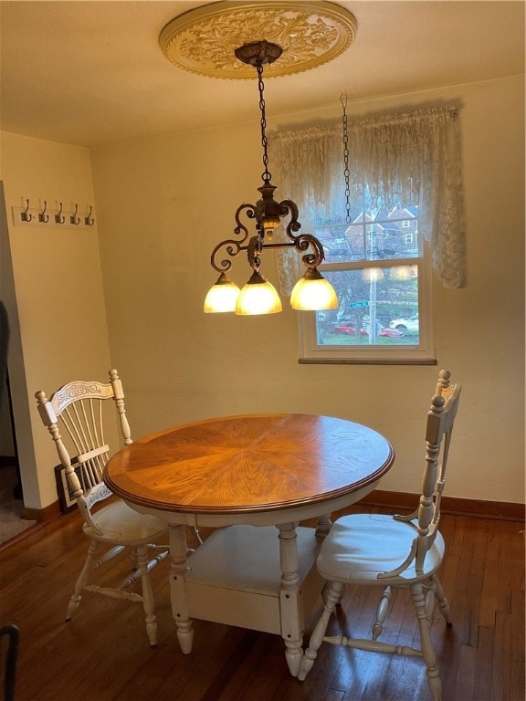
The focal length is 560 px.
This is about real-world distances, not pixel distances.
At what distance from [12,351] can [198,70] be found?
2.00 meters

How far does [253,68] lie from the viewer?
2.25 metres

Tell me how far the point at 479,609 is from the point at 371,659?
1.88 feet

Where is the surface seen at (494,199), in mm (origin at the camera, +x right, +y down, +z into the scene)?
(1212, -792, 2943)

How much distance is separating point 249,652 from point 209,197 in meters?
2.55

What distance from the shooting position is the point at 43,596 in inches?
105

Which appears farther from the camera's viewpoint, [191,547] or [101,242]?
[101,242]

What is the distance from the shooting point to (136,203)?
3762 mm

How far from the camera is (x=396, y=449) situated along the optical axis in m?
3.36

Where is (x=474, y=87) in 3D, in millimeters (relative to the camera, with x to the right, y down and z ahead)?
(1083, -1350, 2879)

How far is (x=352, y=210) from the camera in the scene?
10.6 ft

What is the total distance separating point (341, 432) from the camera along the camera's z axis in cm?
243

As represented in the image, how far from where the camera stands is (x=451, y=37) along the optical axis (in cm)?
222

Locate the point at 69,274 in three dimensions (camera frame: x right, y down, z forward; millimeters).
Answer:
(-1267, -500, 3686)

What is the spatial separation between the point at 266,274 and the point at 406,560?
2068 millimetres

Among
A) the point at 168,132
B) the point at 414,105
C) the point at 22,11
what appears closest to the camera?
the point at 22,11

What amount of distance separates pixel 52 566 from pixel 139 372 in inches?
56.3

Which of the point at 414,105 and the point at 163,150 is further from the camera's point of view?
the point at 163,150

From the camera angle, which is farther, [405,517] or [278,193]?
[278,193]

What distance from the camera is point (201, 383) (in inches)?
149

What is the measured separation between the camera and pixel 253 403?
12.0 feet

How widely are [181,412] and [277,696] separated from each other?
217 cm

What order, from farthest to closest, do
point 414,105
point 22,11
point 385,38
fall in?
1. point 414,105
2. point 385,38
3. point 22,11
